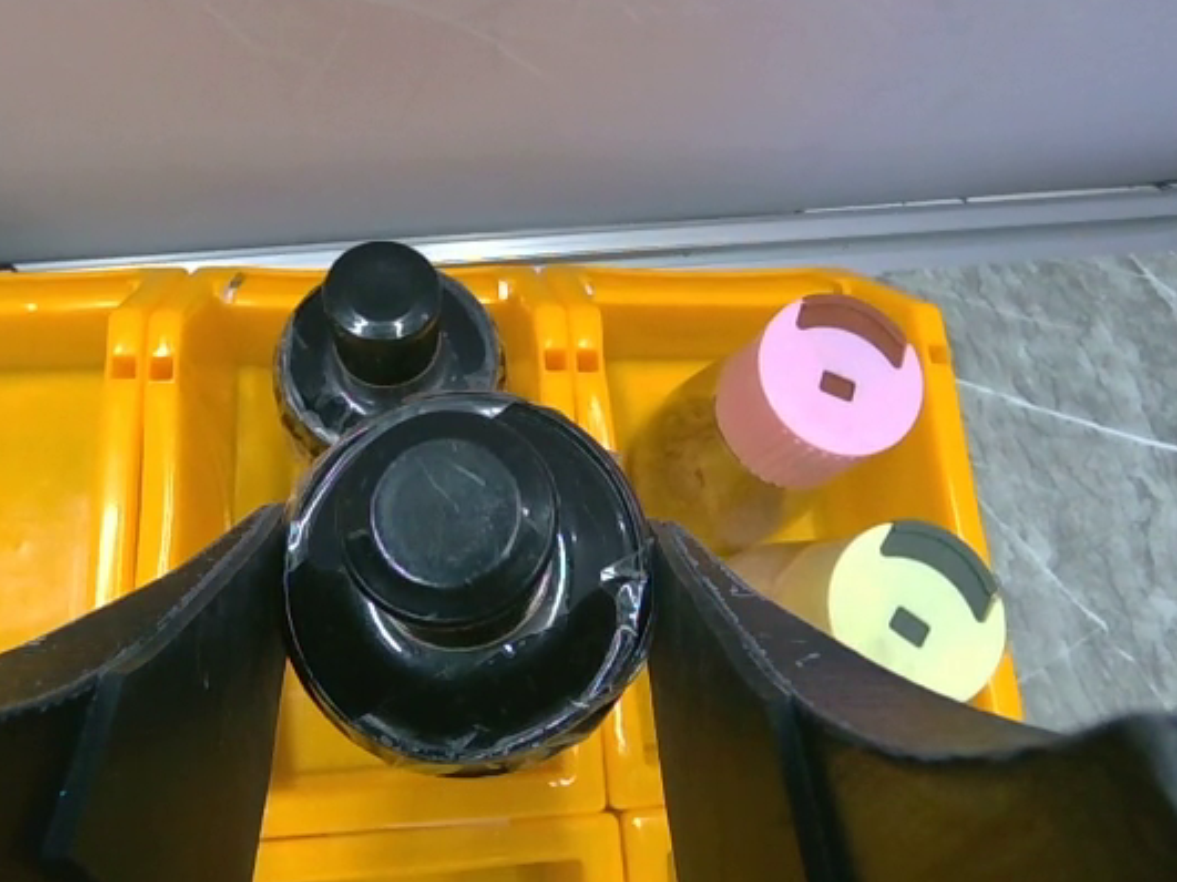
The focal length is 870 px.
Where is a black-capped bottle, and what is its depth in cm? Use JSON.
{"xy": [391, 329], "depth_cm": 18.7}
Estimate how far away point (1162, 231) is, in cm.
39.9
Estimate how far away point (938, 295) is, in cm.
37.1
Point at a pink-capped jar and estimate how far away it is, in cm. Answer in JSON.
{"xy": [823, 393], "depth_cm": 22.6}
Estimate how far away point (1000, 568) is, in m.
0.337
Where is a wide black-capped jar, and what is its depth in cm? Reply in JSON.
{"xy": [468, 561], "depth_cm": 11.3}
